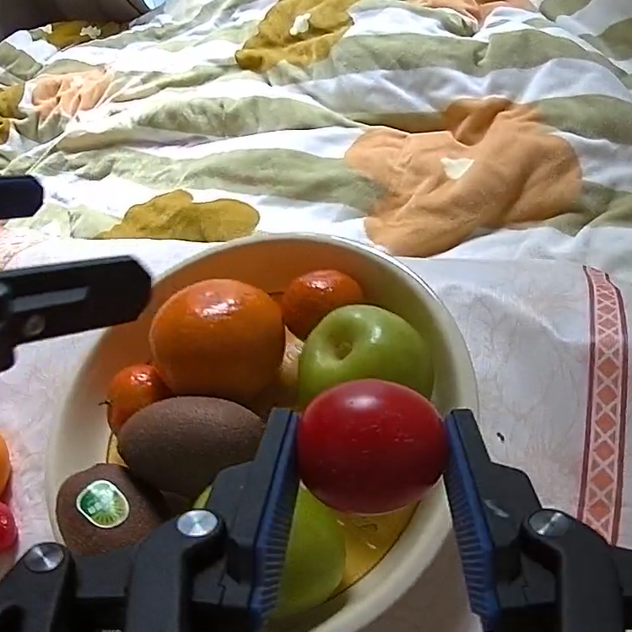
Input: Sorting items by how far they are from the camera, closest first, does the red tomato located at (x=369, y=440) come after the orange located at (x=214, y=332)?
Output: No
Input: If this photo were printed on thin paper and viewed through the back against a light, would the red tomato located at (x=369, y=440) appear to the right or left of the orange located at (x=214, y=332)?
Output: Left
Input: Sorting by position in the frame with the lowest in the image listed first, which of the orange located at (x=214, y=332) or the red tomato located at (x=369, y=440) comes first?
Output: The red tomato
Input: Were the red tomato located at (x=369, y=440) swapped with the orange located at (x=214, y=332), would the red tomato located at (x=369, y=440) move toward the right side of the frame?
Output: No
